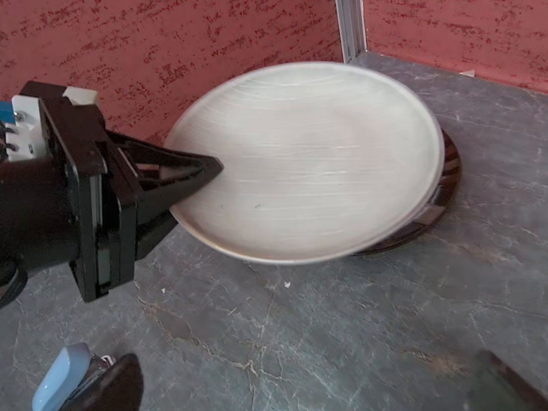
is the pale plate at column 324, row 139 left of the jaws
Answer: no
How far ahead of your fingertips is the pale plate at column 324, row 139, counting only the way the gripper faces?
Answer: That'd be 199 millimeters.
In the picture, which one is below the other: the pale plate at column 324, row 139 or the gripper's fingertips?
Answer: In the picture, the gripper's fingertips are below the pale plate at column 324, row 139.
